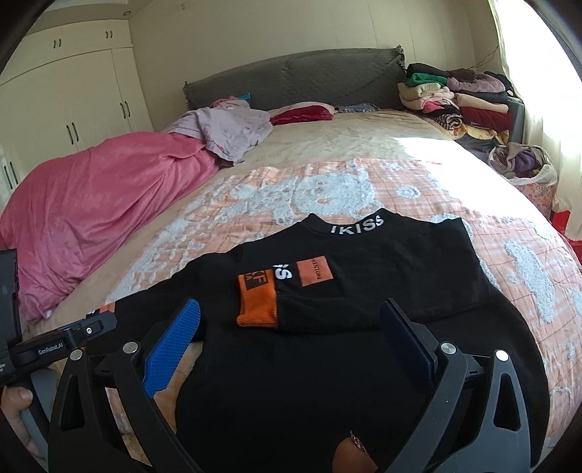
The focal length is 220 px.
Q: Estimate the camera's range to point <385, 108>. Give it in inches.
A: ~62.3 in
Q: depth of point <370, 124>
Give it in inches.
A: ~42.0 in
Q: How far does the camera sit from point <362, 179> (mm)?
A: ~528 mm
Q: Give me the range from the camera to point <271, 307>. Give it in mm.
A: ~248 mm
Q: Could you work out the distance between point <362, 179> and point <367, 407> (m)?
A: ~0.497 m
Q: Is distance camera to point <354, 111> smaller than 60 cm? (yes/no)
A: no
